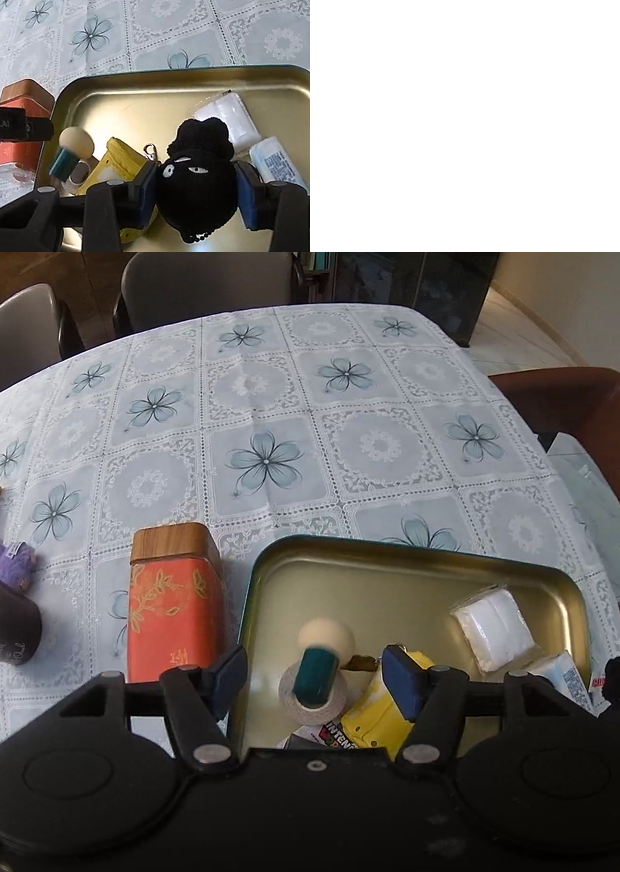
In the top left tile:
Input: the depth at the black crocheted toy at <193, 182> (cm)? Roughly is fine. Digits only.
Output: 12
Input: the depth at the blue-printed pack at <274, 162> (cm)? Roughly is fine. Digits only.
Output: 23
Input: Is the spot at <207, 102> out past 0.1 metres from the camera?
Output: Yes
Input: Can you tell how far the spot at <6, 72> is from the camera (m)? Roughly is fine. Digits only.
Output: 0.52
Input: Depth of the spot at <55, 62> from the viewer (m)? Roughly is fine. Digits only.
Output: 0.47
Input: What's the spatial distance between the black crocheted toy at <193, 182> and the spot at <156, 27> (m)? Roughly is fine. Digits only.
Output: 0.33
